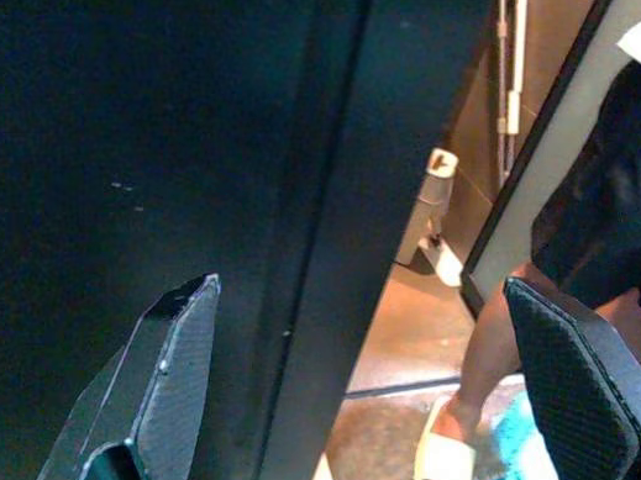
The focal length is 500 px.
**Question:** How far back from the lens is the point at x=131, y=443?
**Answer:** about 68 mm

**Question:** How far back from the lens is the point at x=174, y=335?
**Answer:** about 86 mm

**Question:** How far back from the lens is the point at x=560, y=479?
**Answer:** about 91 mm

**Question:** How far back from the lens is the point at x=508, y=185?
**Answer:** about 1180 mm

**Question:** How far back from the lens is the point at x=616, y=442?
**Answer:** about 72 mm

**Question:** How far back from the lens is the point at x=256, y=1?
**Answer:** about 289 mm

